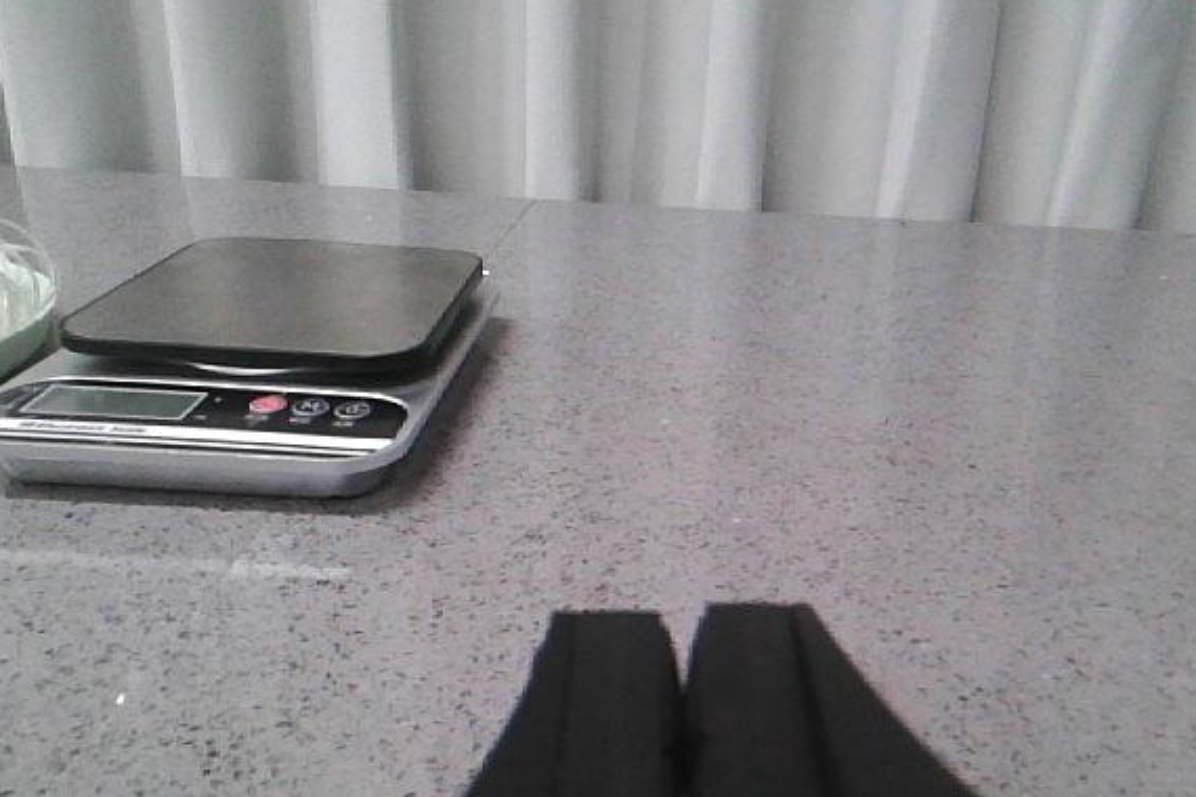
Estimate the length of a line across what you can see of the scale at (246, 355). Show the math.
Physical size ≈ 14.9 cm
Opposite edges: (51, 355), (451, 375)
Size in pixels = √((451 − 51)² + (375 − 355)²) = 400 px
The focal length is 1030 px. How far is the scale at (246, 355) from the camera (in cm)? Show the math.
Distance = focal length × physical size / size in pixels = 1030 × 14.9 / 400 = 38.4 cm
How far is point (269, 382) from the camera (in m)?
0.375
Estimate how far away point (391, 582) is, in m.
0.302
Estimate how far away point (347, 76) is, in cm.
76.3
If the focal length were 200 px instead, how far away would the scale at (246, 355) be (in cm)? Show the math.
Distance = focal length × physical size / size in pixels = 200 × 14.9 / 400 = 7.5 cm
